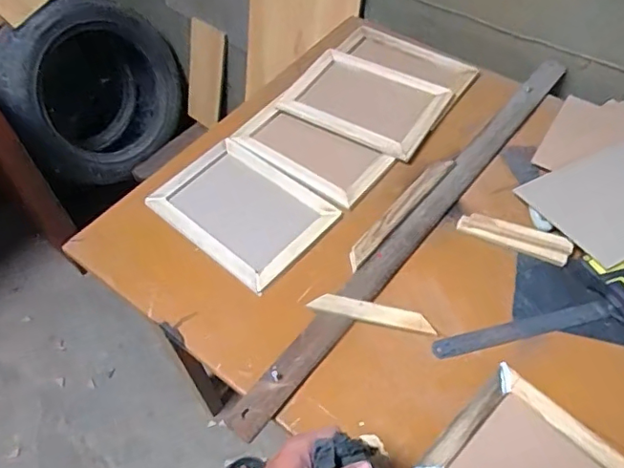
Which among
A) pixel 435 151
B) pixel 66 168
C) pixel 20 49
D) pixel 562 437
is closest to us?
pixel 562 437

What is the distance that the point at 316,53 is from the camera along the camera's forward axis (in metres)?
1.224

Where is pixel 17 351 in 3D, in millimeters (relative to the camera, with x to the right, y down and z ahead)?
(-907, 364, 1665)

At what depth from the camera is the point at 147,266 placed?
35.77 inches

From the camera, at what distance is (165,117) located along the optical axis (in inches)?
81.55

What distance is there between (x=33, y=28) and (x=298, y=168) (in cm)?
104.9

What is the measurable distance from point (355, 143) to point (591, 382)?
0.559 metres

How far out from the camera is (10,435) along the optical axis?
1479 mm

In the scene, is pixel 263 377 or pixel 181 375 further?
pixel 181 375

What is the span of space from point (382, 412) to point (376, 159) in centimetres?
46.4

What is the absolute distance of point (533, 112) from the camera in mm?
1056

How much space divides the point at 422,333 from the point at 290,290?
21.7 centimetres

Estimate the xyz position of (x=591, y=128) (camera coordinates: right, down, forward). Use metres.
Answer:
(0.524, -0.198, 1.013)

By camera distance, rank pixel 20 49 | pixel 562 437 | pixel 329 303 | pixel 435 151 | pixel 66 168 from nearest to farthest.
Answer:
pixel 562 437
pixel 329 303
pixel 435 151
pixel 20 49
pixel 66 168

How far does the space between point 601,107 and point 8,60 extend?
1544 mm

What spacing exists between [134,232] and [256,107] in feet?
1.195

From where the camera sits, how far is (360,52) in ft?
3.954

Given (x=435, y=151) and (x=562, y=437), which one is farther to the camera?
(x=435, y=151)

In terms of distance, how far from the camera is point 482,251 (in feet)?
2.891

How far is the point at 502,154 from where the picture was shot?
3.280ft

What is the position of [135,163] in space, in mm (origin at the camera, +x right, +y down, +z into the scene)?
(-611, -243, 1867)

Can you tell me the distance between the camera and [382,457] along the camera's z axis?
2.310 feet
